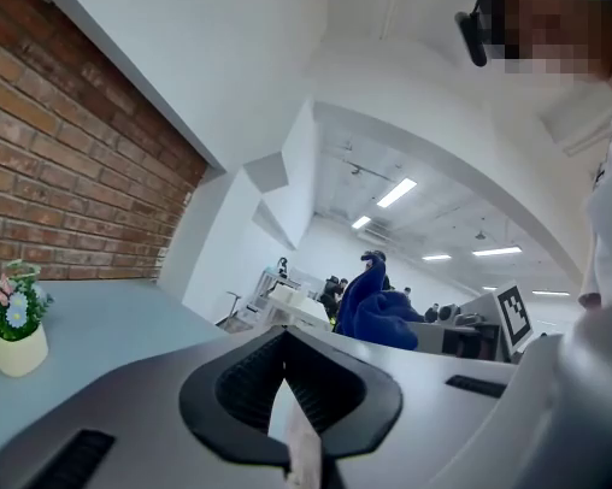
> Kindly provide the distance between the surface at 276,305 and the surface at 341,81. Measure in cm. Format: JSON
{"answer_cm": 181.9}
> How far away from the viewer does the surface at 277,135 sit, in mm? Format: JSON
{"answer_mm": 842}
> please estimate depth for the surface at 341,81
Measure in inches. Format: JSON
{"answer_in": 39.4}
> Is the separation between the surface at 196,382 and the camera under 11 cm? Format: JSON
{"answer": true}
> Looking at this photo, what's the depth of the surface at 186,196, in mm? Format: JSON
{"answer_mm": 775}
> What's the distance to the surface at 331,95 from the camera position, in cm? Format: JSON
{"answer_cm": 98.9}
